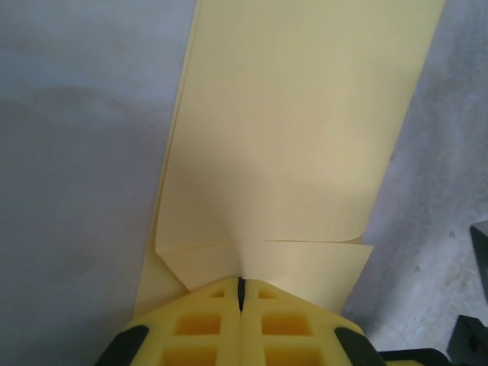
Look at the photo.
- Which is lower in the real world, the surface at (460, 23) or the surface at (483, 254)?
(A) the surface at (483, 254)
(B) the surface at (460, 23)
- B
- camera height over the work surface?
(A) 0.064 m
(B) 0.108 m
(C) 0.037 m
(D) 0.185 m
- A
